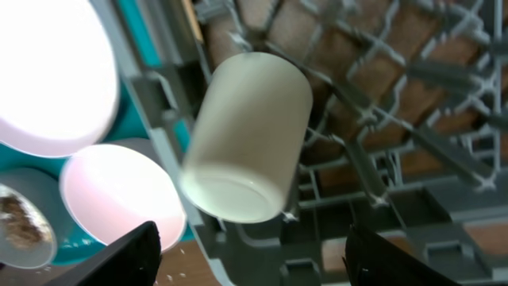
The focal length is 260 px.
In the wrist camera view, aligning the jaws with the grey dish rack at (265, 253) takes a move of 10mm to the right and 84mm down.
